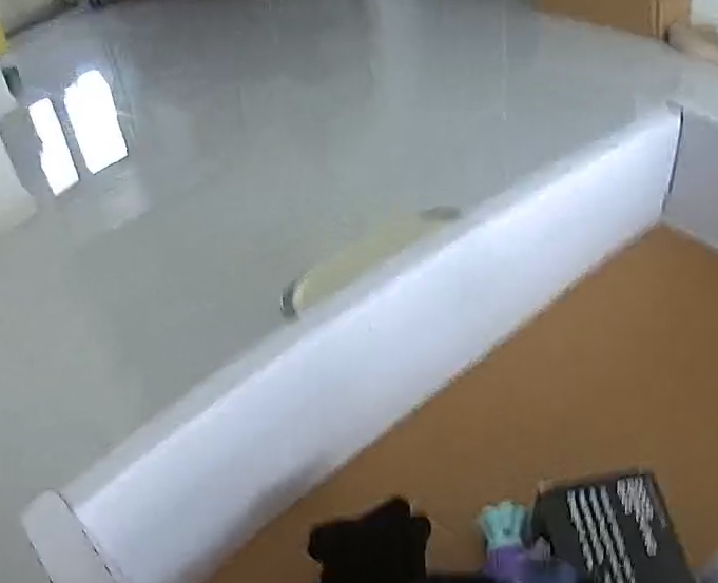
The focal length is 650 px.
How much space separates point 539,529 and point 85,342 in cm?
136.4

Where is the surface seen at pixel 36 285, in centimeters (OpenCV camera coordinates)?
(-89.8, -5.6, 166.6)

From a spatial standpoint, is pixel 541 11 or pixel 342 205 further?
pixel 541 11

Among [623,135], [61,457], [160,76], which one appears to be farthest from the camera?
[160,76]

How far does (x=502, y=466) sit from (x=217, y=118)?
216.5 centimetres

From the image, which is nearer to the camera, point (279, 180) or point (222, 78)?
point (279, 180)

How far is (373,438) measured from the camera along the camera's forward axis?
0.366 m

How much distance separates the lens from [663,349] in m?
0.396

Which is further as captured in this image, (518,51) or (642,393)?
(518,51)

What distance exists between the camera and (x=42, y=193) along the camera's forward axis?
82.26 inches

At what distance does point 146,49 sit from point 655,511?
11.717 ft

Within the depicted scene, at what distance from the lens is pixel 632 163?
0.441 metres

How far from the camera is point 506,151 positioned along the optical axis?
180.8 cm

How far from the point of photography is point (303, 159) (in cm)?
192.0

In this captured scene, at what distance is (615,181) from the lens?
438 millimetres

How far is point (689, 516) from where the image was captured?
0.983ft

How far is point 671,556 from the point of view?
24.1cm

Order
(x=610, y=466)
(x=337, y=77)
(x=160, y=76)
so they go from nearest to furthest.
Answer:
1. (x=610, y=466)
2. (x=337, y=77)
3. (x=160, y=76)

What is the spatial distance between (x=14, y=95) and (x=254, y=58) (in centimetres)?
140.3

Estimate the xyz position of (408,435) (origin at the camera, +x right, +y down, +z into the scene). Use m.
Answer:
(0.028, 0.083, 0.367)

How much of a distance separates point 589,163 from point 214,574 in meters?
0.340

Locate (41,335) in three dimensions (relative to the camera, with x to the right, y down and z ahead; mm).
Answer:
(-787, 76, 1480)

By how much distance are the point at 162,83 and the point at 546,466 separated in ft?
9.228
